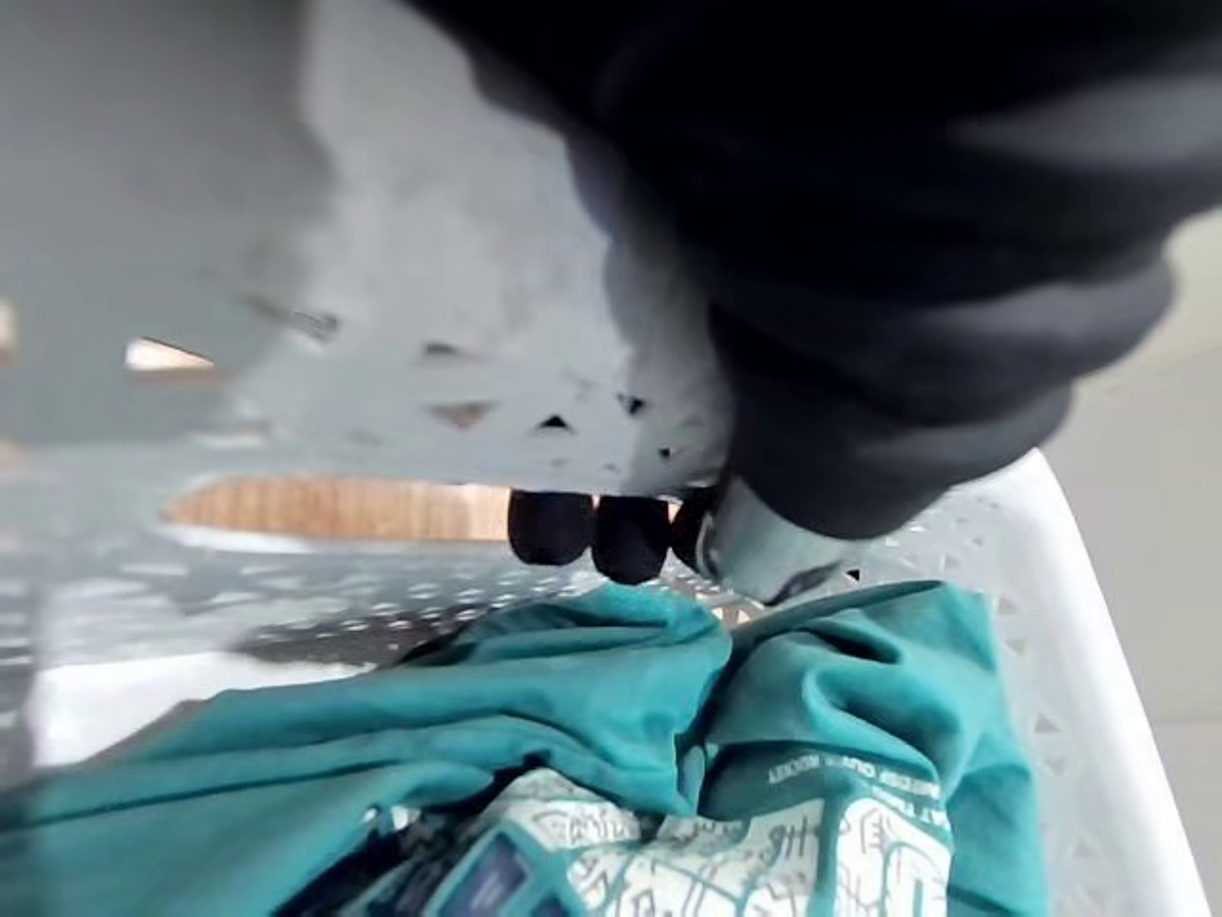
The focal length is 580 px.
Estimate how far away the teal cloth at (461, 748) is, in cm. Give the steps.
Actual span ≈ 20.9 cm
Opposite edges: (128, 748), (1022, 748)
Span in the image = 1022 − 128 = 894 px
Depth = focal length × actual span / span in the image = 580 × 20.9 / 894 = 13.6 cm
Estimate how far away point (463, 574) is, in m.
0.137
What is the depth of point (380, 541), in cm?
10.8
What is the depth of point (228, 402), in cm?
6.1
